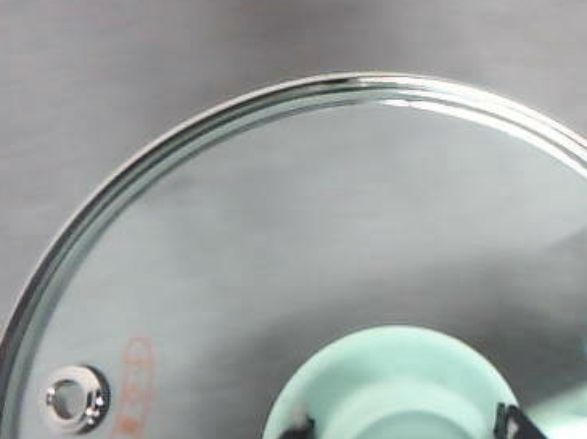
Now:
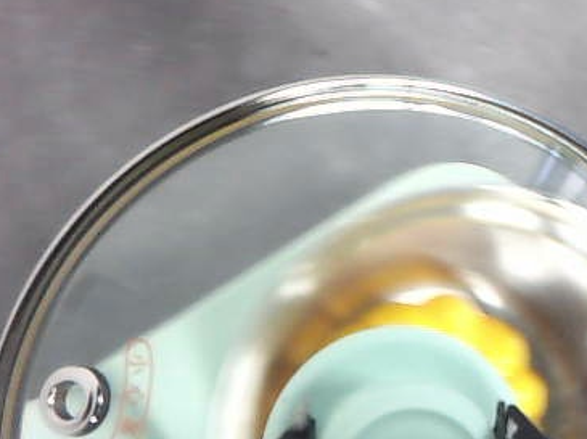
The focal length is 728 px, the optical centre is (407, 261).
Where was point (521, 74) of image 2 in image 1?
out of view
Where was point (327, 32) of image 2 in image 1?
out of view
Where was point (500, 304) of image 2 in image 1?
out of view
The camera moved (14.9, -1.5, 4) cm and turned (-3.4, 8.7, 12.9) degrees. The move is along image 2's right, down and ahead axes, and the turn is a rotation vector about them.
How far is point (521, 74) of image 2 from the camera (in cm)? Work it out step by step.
In image 1: out of view, so can't triangulate
Depth by eye ~ 39.4 cm
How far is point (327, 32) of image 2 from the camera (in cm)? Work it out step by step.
In image 1: out of view, so can't triangulate
Depth by eye ~ 38.0 cm
